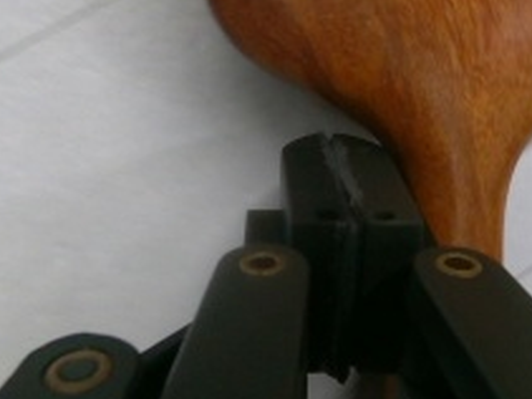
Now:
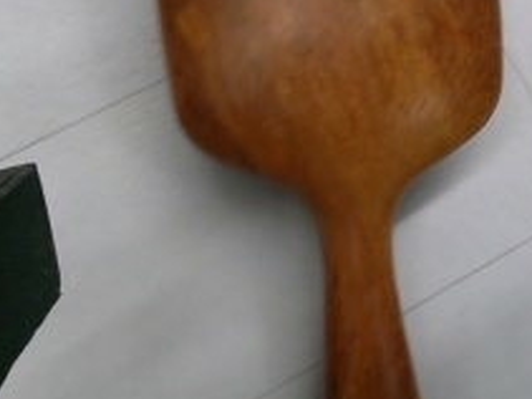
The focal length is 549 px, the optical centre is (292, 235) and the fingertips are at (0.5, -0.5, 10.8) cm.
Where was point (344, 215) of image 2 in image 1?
[454, 166]
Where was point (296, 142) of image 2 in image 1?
[400, 46]
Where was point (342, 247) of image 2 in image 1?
[444, 212]
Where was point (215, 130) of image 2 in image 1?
[271, 16]
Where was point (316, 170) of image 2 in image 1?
[424, 94]
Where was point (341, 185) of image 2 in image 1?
[457, 121]
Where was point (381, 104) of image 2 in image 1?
out of view
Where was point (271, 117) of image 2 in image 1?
[366, 1]
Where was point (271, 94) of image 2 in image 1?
out of view
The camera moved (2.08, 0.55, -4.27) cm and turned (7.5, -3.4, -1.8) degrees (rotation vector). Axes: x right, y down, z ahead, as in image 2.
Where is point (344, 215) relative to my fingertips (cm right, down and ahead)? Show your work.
In image 1: (454, 166)
Lens distortion: small
Corrected for the turn = (454, 166) rotated by (-7.5, 3.4, 1.8) degrees = (490, 243)
Parallax in x = 490 − 344 = 146 px
Pixels from centre = 490 − 292 = 198 px
Depth = (focal length × move right − pixels from centre × move ahead) ÷ parallax = (549 × 2.08 − 198 × (-4.27)) ÷ 146 = (1141.92 − (-845.46)) ÷ 146 = 1987.38 ÷ 146 = 13.6 cm
Right of the camera = (x − centre x) × depth ÷ focal length = (344 − 292) × 13.6 ÷ 549 = 1.3 cm
Down from the camera = (y − centre y) × depth ÷ focal length = (215 − 235) × 13.6 ÷ 549 = -0.5 cm
Offset = (right, down, depth) − fingertips = (1.3, -0.5, 13.6) − (0.5, -0.5, 10.8) = (0.8, 0.0, 2.8) cm
Between the fingers? no
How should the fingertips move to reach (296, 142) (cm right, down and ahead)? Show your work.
In image 1: (400, 46)
Lens distortion: small
Corrected for the turn = (400, 46) rotated by (-7.5, 3.4, 1.8) degrees = (435, 125)
Parallax in x = 435 − 296 = 139 px
Pixels from centre = 435 − 292 = 143 px
Depth = (focal length × move right − pixels from centre × move ahead) ÷ parallax = (549 × 2.08 − 143 × (-4.27)) ÷ 139 = (1141.92 − (-610.61)) ÷ 139 = 1752.53 ÷ 139 = 12.6 cm
Right of the camera = (x − centre x) × depth ÷ focal length = (296 − 292) × 12.6 ÷ 549 = 0.1 cm
Down from the camera = (y − centre y) × depth ÷ focal length = (142 − 235) × 12.6 ÷ 549 = -2.1 cm
Offset = (right, down, depth) − fingertips = (0.1, -2.1, 12.6) − (0.5, -0.5, 10.8) = (-0.4, -1.6, 1.8) cm
Between the fingers? no
